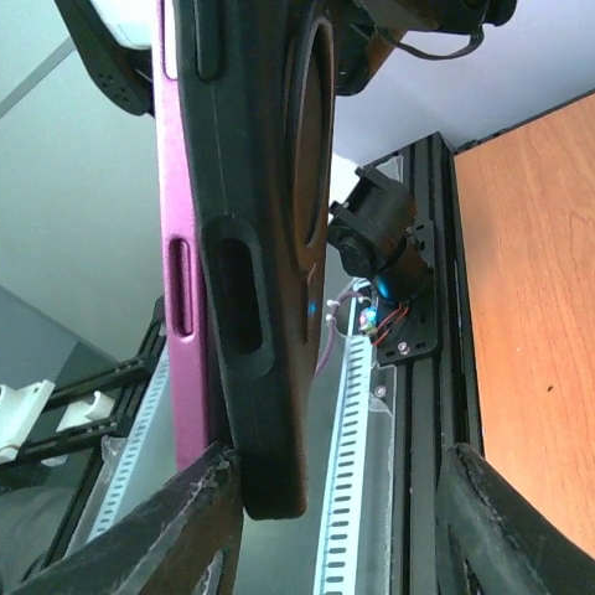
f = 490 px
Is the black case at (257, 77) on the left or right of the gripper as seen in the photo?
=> The answer is left.
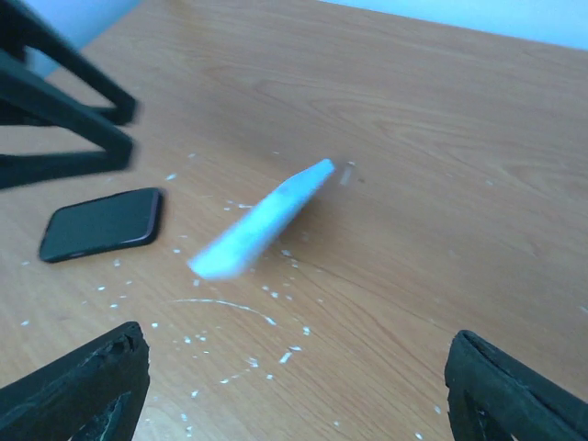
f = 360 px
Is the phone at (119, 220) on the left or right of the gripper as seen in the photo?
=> The answer is left.
